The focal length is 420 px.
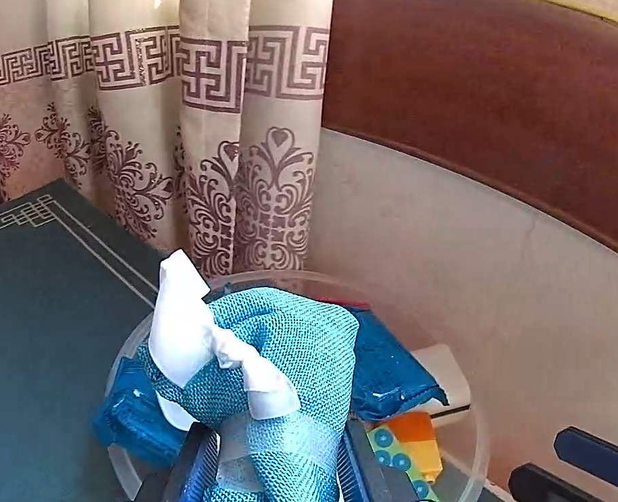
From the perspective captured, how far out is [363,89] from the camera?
260 mm

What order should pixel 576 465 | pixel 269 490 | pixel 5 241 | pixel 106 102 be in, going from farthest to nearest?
1. pixel 5 241
2. pixel 106 102
3. pixel 576 465
4. pixel 269 490

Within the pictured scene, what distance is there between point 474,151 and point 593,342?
13.8cm

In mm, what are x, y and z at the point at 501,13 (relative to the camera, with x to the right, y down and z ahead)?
(106, -136, 187)

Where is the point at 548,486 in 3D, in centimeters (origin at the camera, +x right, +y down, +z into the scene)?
(10.1, 9.0, 12.9)

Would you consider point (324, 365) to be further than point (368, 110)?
No

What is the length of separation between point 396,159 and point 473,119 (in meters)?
0.064

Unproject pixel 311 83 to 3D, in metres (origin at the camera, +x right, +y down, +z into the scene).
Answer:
(0.003, -0.109, 0.254)

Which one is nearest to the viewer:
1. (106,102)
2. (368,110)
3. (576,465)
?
(576,465)

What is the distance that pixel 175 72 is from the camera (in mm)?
316

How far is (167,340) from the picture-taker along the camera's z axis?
0.308ft

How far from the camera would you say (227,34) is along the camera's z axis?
0.236 metres

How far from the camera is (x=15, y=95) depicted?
0.483 meters

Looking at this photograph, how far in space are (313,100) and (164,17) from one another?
149mm

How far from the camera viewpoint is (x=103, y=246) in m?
0.373

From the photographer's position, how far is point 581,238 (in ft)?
0.671

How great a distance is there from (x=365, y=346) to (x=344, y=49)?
0.629 ft

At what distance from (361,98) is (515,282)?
0.154 meters

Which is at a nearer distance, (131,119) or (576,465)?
(576,465)

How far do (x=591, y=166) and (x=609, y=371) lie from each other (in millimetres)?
129

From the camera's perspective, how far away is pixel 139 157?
330 millimetres

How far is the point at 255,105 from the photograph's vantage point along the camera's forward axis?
10.48 inches

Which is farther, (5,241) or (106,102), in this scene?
(5,241)
